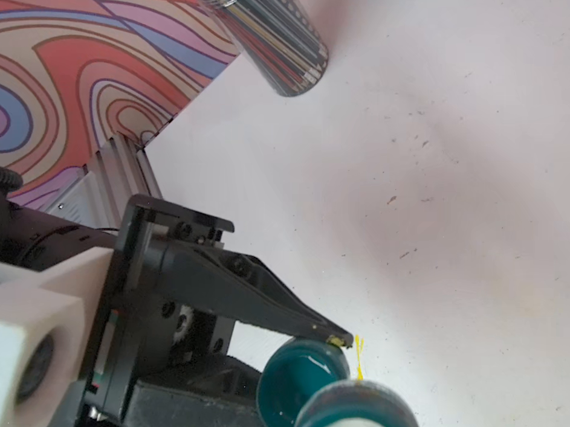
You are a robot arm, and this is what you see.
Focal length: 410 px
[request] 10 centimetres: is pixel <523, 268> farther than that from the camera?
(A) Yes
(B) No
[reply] A
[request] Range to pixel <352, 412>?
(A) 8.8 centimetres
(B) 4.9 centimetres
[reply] A
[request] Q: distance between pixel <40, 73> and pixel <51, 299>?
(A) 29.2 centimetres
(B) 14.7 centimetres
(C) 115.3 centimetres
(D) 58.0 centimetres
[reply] D
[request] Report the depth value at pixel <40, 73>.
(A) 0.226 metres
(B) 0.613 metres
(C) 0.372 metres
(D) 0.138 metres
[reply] B
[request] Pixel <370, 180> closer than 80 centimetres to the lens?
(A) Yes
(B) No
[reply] A
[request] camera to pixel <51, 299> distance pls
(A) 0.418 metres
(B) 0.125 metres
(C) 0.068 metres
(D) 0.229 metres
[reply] B
